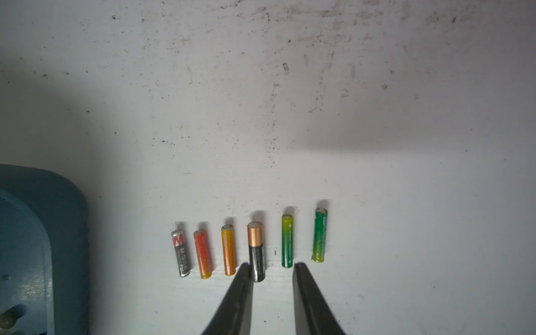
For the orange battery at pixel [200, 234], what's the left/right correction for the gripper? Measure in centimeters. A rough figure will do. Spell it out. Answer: left six centimetres
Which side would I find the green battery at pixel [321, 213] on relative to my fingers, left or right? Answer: right
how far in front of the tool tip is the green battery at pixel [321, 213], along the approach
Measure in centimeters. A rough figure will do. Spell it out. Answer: six centimetres
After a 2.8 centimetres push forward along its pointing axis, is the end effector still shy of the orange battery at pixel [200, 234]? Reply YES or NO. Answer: YES
